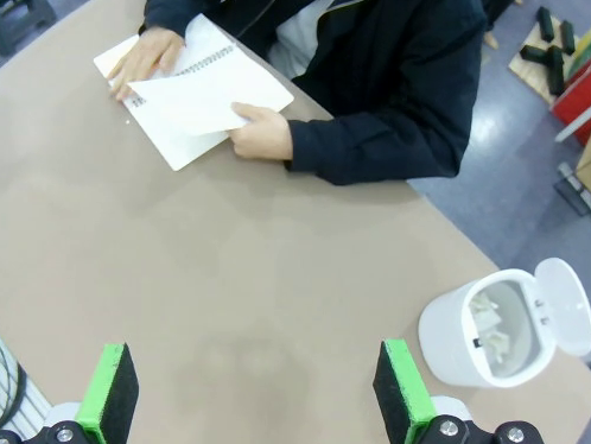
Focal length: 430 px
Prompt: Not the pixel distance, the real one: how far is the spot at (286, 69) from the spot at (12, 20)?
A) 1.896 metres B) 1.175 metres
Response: A

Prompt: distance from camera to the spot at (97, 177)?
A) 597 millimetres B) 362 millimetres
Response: A

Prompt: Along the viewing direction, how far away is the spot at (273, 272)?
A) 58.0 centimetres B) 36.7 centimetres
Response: A

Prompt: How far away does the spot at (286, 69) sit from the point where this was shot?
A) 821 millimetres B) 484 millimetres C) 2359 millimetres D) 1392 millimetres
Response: A

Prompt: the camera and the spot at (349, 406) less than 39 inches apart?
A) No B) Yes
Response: B

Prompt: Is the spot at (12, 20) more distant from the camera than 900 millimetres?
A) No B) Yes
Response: B

